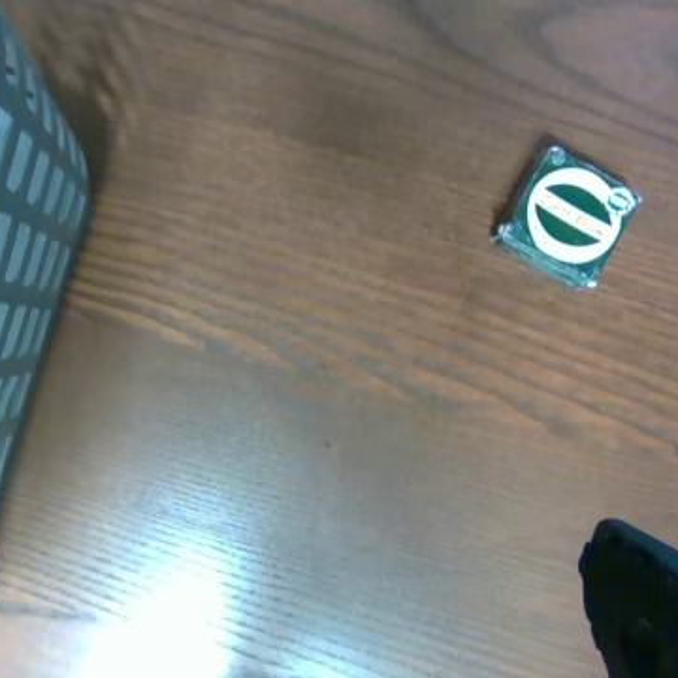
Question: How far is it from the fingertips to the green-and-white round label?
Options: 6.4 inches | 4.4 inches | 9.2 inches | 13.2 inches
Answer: 13.2 inches

